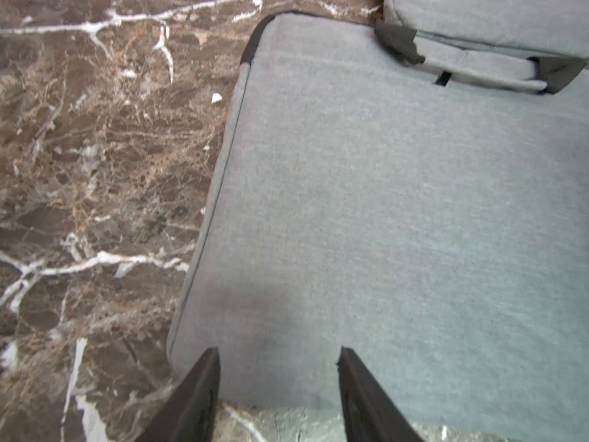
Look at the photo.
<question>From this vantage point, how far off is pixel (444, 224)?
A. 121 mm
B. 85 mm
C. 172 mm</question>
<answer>C</answer>
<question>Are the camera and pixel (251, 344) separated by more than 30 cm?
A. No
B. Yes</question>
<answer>A</answer>
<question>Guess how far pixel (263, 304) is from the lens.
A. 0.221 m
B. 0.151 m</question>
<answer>B</answer>
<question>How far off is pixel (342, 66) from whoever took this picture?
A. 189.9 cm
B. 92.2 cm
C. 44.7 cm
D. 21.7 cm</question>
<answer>D</answer>
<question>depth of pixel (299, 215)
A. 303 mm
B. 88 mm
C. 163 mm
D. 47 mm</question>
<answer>C</answer>
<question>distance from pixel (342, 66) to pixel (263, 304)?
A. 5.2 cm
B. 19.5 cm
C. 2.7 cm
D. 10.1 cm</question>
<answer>B</answer>
